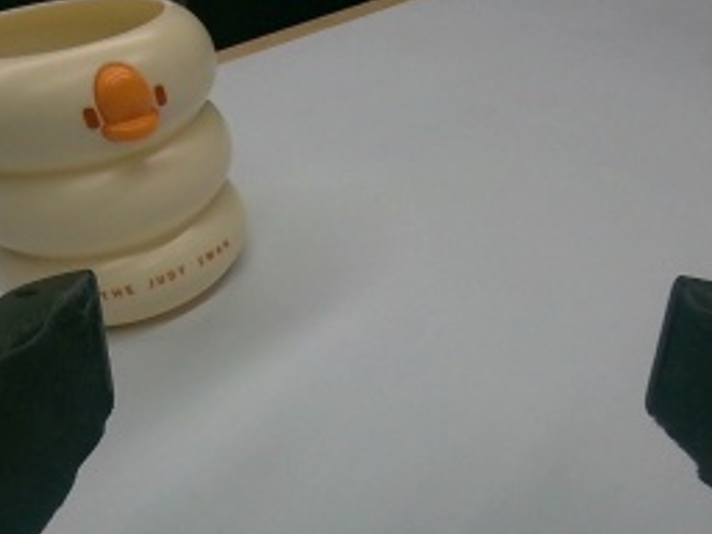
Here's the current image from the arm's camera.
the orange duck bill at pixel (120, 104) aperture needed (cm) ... 1.7
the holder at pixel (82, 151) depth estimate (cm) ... 18.6
